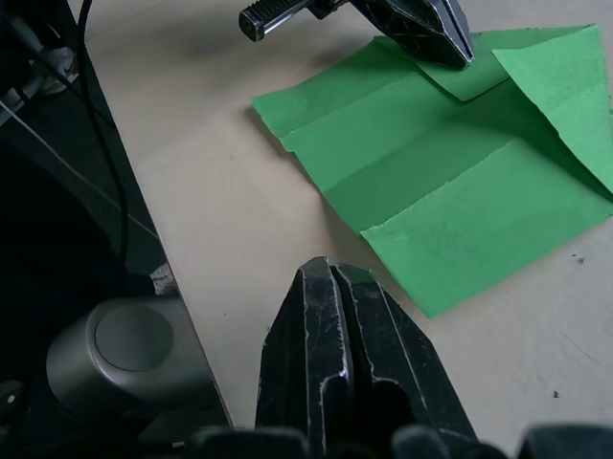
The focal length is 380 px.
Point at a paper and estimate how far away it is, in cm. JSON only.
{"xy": [465, 172], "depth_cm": 13.8}
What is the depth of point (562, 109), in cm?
13.9
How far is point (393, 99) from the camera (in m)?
0.174
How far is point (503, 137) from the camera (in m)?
0.146
